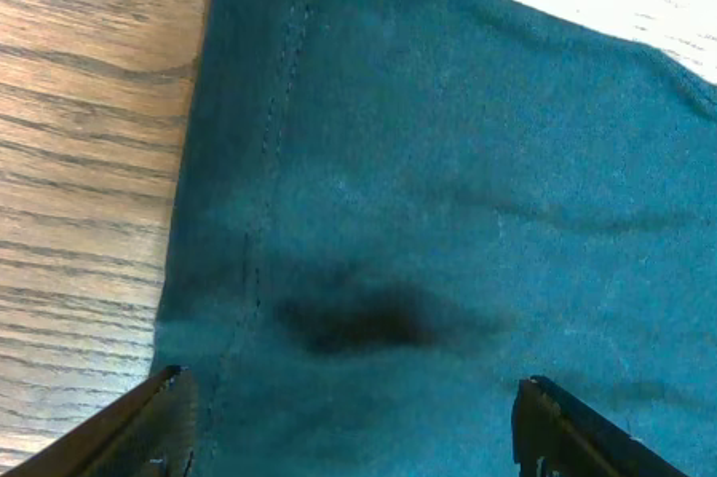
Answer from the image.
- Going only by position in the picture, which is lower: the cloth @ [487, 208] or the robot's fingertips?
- the robot's fingertips
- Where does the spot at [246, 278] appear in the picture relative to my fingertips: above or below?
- above
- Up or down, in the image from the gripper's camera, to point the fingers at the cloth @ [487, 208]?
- up
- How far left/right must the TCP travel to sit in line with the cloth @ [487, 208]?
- right by 35 millimetres
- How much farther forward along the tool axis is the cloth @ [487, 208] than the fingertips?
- about 54 millimetres
